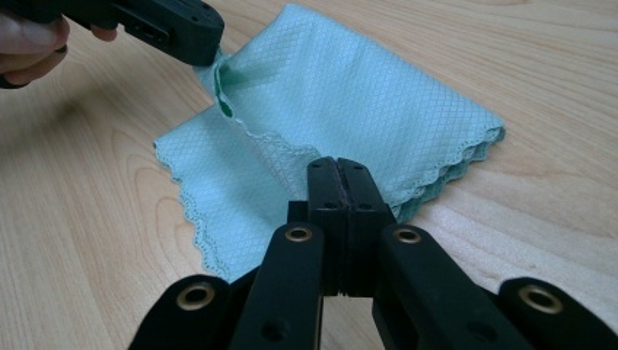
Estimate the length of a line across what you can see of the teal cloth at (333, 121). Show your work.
Physical size: about 12.1 cm
Opposite edges: (190, 221), (413, 67)
Size in the image = sqrt((413 - 190)^2 + (221 - 67)^2) = 271 px
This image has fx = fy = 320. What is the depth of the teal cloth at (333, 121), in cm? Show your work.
Depth = focal length * physical size / size in the image = 320 * 12.1 / 271 = 14.3 cm
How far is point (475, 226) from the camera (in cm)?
11.9
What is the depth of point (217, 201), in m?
0.15
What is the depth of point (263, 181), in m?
0.15
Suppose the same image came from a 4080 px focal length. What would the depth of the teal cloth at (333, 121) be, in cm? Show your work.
Depth = focal length * physical size / size in the image = 4080 * 12.1 / 271 = 182.2 cm
